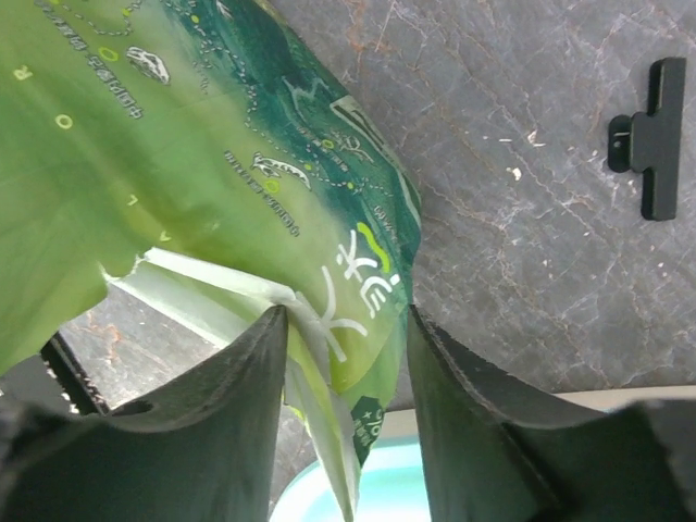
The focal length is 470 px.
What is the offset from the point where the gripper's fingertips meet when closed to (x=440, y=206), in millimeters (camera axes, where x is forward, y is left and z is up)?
(170, -64, 55)

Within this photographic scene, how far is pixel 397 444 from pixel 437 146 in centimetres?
18.8

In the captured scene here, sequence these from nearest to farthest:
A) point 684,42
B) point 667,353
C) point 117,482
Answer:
point 117,482
point 684,42
point 667,353

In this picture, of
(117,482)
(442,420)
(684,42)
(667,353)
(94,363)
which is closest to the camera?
(117,482)

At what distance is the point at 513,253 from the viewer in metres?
0.321

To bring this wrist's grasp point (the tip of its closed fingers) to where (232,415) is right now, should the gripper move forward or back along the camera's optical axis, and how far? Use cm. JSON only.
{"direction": "back", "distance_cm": 6.5}

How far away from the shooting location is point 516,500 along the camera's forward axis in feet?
0.197

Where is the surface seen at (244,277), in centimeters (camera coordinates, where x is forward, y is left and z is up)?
(14.4, 3.2, -0.5)

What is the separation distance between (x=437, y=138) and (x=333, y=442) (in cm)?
22.2

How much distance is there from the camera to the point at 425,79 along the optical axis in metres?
0.305

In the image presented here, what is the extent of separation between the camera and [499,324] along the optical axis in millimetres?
331

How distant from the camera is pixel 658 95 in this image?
28.6 centimetres

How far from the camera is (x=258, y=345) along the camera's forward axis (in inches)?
4.39

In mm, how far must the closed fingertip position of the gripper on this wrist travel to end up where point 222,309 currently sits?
40

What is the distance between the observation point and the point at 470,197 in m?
0.316

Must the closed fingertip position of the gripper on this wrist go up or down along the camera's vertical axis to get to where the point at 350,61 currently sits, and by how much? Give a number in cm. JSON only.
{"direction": "up", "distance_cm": 14.9}

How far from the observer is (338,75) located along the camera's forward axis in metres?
0.308

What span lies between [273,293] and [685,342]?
318mm

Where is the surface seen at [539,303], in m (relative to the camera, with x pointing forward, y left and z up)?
(0.326, -0.135, -0.030)

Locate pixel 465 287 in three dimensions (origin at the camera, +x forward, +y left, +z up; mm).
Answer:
(328, -83, -19)

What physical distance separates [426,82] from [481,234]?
0.107 meters

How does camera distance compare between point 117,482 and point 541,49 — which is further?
point 541,49

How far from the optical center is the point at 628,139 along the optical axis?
0.295 meters

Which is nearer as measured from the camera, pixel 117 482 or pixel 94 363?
pixel 117 482

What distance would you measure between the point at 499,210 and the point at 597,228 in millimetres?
67

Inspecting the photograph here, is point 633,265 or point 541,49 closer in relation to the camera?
point 541,49

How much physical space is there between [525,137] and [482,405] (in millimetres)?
272
